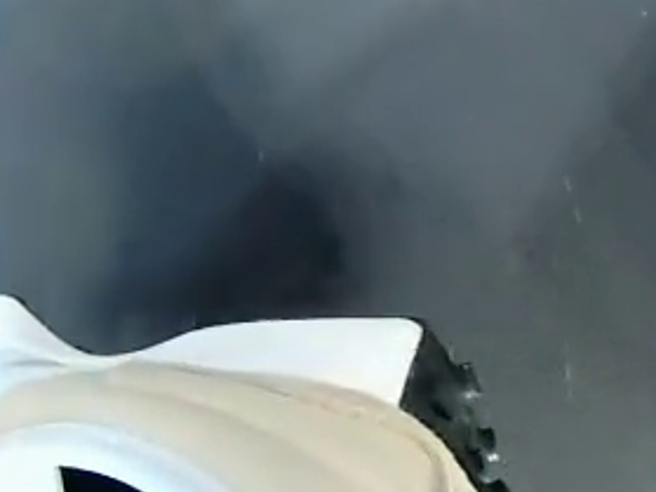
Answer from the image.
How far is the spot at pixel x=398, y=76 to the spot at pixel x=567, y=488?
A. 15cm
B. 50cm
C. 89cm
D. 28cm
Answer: A
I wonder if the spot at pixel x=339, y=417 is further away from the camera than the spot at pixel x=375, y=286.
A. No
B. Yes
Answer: A
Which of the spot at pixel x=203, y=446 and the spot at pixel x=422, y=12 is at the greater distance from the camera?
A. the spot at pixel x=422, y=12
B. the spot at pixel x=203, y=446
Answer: A
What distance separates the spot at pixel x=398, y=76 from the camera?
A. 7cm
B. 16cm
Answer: B
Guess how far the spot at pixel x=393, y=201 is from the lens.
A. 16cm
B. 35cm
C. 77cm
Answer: A
